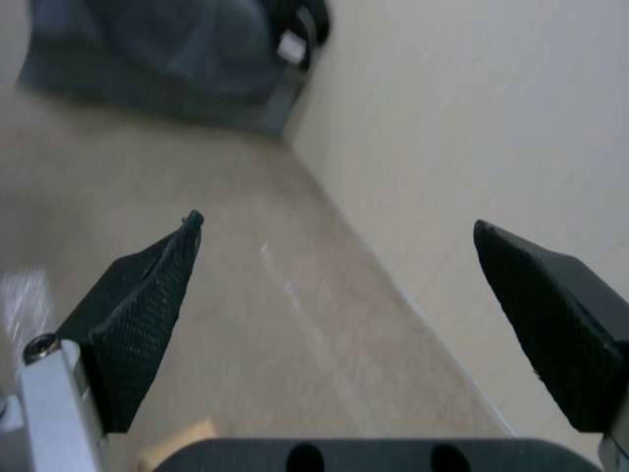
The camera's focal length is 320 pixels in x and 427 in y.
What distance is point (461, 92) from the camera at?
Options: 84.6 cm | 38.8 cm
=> 84.6 cm
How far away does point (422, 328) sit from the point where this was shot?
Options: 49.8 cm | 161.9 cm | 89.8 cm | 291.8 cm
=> 89.8 cm
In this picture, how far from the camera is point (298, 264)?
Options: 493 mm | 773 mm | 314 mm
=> 773 mm
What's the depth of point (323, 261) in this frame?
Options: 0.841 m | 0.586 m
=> 0.841 m
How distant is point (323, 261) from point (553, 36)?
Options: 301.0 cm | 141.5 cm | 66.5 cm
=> 66.5 cm
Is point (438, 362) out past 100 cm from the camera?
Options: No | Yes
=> No
